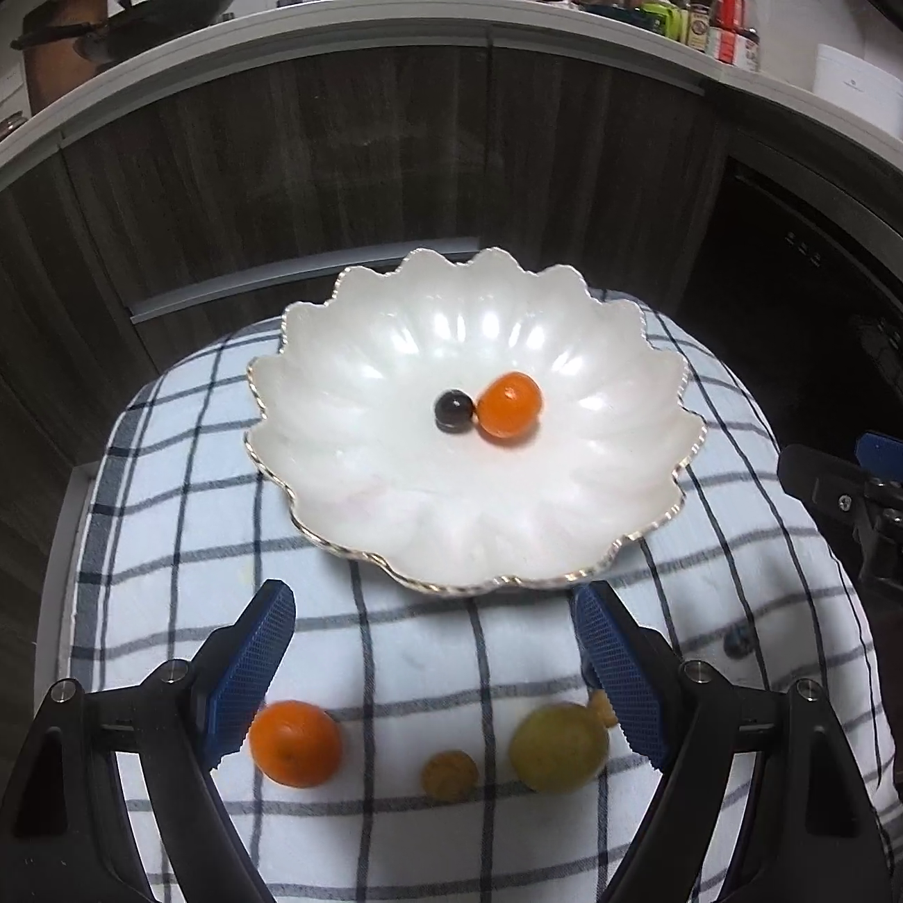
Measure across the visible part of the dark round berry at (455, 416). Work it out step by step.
True span ≈ 2.9 cm
Endpoints: (452, 390), (457, 433)
Apparent span = sqrt((457 - 452)^2 + (433 - 390)^2) = 43 px
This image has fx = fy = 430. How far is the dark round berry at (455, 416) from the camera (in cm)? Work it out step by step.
Depth = focal length * true span / apparent span = 430 * 2.9 / 43 = 29.0 cm
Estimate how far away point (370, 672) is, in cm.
20.7
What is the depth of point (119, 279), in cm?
47.7
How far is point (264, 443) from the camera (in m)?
0.220
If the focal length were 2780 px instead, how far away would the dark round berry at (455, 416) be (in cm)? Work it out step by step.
Depth = focal length * true span / apparent span = 2780 * 2.9 / 43 = 187.5 cm
